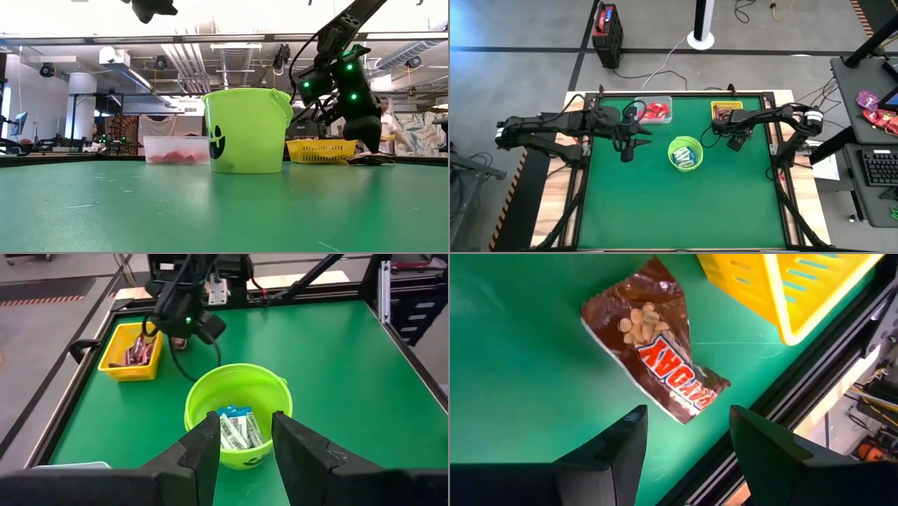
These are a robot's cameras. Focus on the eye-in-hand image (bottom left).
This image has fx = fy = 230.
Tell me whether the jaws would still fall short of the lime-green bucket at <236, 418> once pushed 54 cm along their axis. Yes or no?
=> No.
